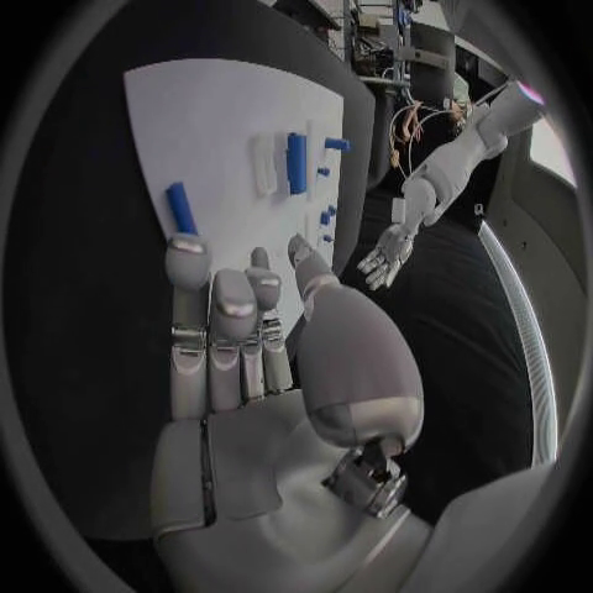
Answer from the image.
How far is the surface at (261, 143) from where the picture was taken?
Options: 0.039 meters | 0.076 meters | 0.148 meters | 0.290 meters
0.148 meters

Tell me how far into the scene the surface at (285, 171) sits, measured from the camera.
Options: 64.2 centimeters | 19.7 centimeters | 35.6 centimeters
19.7 centimeters

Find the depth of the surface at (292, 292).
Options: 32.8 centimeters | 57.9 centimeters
32.8 centimeters

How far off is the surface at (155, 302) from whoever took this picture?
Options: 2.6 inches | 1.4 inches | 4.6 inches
4.6 inches

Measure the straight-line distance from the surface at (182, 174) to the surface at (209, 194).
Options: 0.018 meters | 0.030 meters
0.030 meters

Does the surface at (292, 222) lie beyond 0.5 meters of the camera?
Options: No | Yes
No

